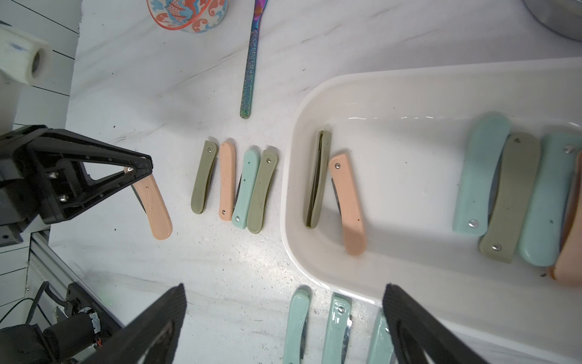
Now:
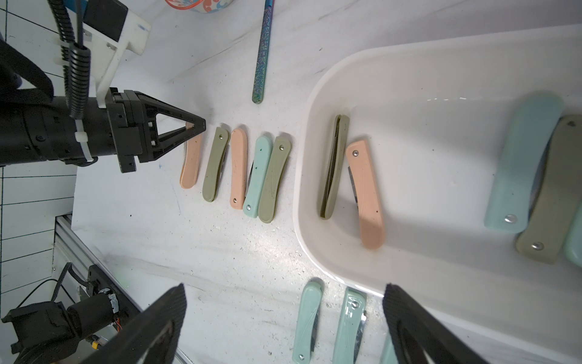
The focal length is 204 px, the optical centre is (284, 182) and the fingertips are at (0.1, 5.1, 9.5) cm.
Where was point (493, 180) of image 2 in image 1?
[457, 189]
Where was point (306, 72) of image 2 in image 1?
[290, 90]
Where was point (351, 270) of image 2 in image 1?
[337, 276]
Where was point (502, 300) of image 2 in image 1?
[470, 298]
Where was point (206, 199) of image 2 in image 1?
[195, 211]
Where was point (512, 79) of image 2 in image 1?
[468, 102]
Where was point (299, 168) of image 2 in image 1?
[285, 180]
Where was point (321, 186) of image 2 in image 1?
[306, 197]
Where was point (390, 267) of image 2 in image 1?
[372, 272]
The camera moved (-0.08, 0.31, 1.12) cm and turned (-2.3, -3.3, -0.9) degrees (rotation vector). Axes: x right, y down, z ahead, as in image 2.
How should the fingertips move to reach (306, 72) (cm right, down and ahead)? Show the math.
In image 1: (290, 90)
Lens distortion: small
Corrected for the turn = (290, 90) rotated by (2.3, 3.3, 0.9) degrees = (304, 80)
Parallax in y = 80 - 72 = 8 px, too small to triangulate
Depth ~ 23.8 cm
Right of the camera ~ 2.6 cm
Down from the camera ~ -12.0 cm
From the fingertips = (right, down, depth) - fingertips = (2.6, -12.0, 23.8) - (0.1, 5.1, 9.5) = (2.5, -17.1, 14.3) cm
Between the fingers? no
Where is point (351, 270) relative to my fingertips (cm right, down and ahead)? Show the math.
In image 1: (337, 276)
Lens distortion: small
Corrected for the turn = (337, 276) rotated by (2.3, 3.3, 0.9) degrees = (347, 269)
Parallax in x = 347 - 351 = -4 px, too small to triangulate
Depth ~ 17.1 cm
Right of the camera ~ 5.7 cm
Down from the camera ~ 6.9 cm
From the fingertips = (right, down, depth) - fingertips = (5.7, 6.9, 17.1) - (0.1, 5.1, 9.5) = (5.6, 1.8, 7.6) cm
Between the fingers? no
